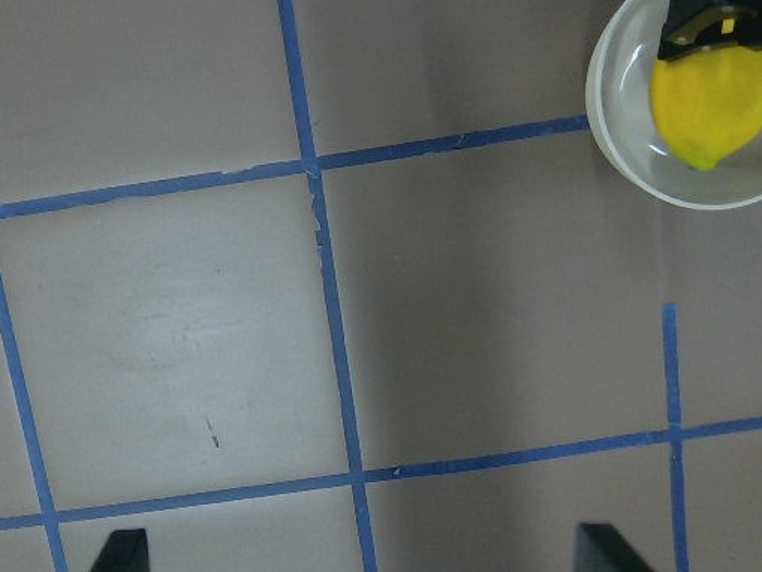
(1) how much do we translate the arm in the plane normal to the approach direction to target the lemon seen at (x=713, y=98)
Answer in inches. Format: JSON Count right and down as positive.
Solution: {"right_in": 9.1, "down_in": -5.7}
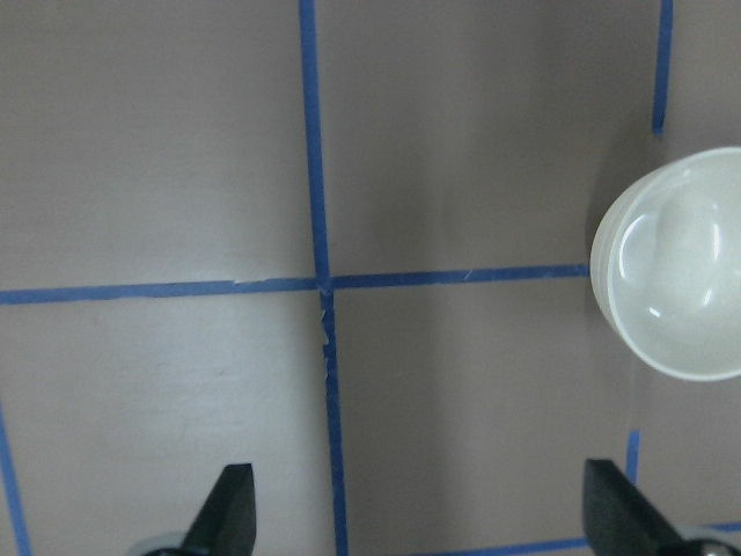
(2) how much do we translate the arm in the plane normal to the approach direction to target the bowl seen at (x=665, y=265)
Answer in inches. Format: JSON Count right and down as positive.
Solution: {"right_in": 7.9, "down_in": -1.6}
